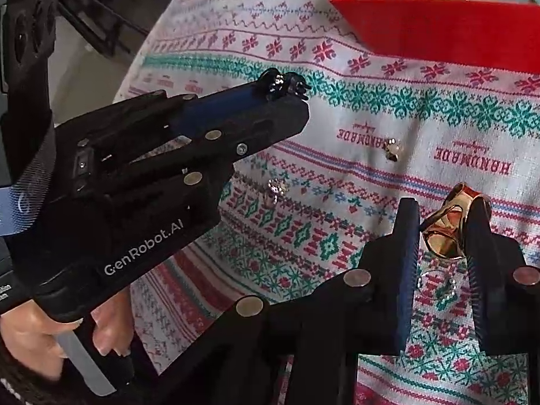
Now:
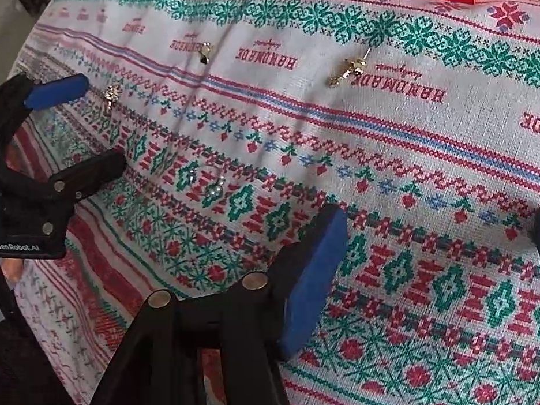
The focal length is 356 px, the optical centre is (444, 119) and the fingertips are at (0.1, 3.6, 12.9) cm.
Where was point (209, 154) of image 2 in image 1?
[430, 259]
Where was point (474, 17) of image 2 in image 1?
out of view
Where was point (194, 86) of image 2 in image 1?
[388, 186]
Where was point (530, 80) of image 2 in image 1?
out of view
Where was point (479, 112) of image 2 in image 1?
out of view
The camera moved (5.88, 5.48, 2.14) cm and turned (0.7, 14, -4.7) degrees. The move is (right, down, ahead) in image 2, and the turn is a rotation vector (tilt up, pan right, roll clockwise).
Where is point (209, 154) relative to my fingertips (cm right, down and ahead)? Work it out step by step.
In image 1: (430, 259)
Lens distortion: too large to triangulate
Depth by eye ≈ 14.4 cm
Right of the camera ≈ -11.4 cm
Down from the camera ≈ 1.7 cm
Offset = (right, down, depth) − fingertips = (-11.4, 1.7, 14.4) − (0.1, 3.6, 12.9) = (-11.5, -1.9, 1.5) cm
Between the fingers? no
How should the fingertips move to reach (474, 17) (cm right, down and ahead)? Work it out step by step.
In image 1: out of view, so can't triangulate
Depth by eye ≈ 16.1 cm
Right of the camera = (x − centre x) × depth / focal length = (474 − 444) × 16.1 / 356 = 1.4 cm
Down from the camera = (y − centre y) × depth / focal length = (17 − 119) × 16.1 / 356 = -4.6 cm
Offset = (right, down, depth) − fingertips = (1.4, -4.6, 16.1) − (0.1, 3.6, 12.9) = (1.3, -8.2, 3.2) cm
Between the fingers? no
